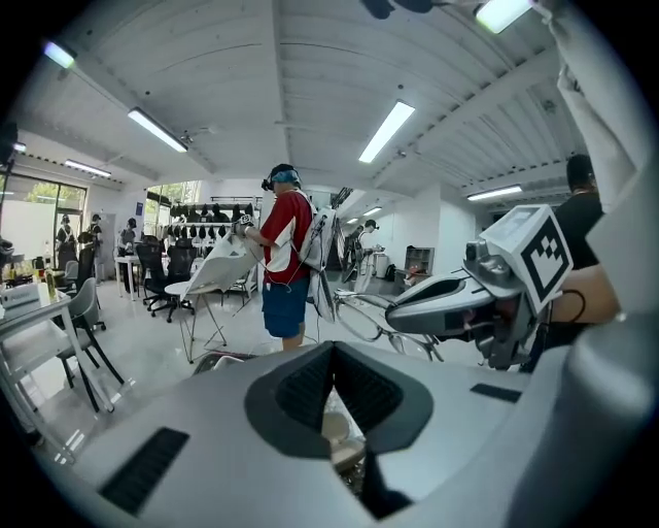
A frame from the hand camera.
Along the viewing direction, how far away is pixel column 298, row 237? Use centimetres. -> 94.1 cm
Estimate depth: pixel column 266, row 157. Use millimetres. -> 2621 mm
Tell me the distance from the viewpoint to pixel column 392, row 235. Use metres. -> 4.576 m
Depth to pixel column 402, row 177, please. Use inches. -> 120.0 in
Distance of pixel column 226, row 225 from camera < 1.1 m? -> no
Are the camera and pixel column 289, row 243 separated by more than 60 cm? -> yes
